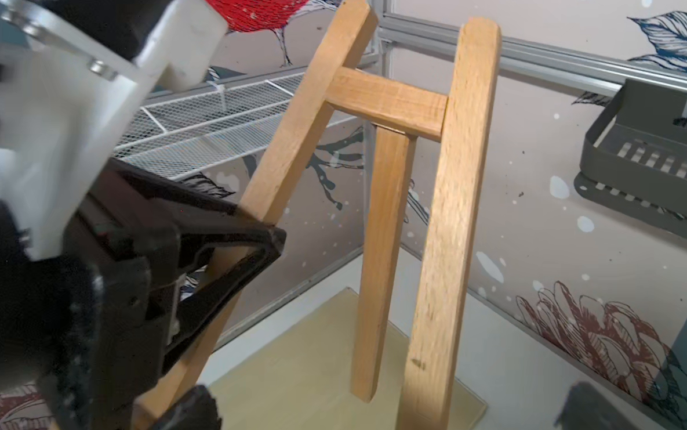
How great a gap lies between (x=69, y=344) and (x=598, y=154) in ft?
1.256

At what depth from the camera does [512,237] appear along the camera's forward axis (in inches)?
25.08

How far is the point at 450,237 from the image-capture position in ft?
0.522

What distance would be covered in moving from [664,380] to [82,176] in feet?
2.327

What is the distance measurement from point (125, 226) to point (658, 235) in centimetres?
58.3

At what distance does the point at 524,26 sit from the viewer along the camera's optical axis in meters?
0.489

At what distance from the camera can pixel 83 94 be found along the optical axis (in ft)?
0.412

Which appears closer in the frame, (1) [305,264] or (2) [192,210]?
(2) [192,210]

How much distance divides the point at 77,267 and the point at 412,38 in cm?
57.7

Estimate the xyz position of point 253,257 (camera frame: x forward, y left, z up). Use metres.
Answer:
(0.203, 0.043, -0.019)

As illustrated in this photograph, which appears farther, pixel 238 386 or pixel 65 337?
pixel 238 386

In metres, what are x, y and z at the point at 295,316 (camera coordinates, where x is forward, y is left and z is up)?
(0.698, 0.077, -0.159)

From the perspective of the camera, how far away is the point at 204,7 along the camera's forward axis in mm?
135

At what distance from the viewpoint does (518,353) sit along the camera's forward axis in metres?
0.612

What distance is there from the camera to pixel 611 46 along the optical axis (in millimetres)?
423

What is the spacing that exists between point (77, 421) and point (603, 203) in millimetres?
409

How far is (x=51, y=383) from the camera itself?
0.474 ft

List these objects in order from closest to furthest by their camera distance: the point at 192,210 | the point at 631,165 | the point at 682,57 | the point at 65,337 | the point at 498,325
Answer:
the point at 65,337 < the point at 192,210 < the point at 631,165 < the point at 682,57 < the point at 498,325

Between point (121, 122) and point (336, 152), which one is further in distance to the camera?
point (336, 152)

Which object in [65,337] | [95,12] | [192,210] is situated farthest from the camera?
[192,210]

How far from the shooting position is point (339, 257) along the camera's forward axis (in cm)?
87.5

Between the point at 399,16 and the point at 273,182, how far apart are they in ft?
1.683

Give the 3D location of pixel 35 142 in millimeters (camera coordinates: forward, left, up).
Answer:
(127, 90, 21)
